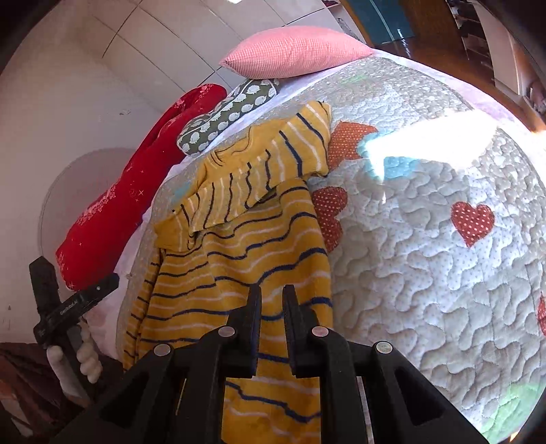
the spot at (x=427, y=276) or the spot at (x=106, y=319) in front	The spot at (x=427, y=276).
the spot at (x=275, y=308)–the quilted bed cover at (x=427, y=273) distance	5.2 in.
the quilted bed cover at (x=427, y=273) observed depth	4.9 in.
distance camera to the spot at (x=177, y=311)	10.4 in.
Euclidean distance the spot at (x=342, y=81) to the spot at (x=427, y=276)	17.3 in.
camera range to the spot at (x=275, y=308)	7.1 in.
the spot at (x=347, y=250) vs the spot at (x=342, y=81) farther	The spot at (x=342, y=81).
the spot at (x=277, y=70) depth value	17.0 in.
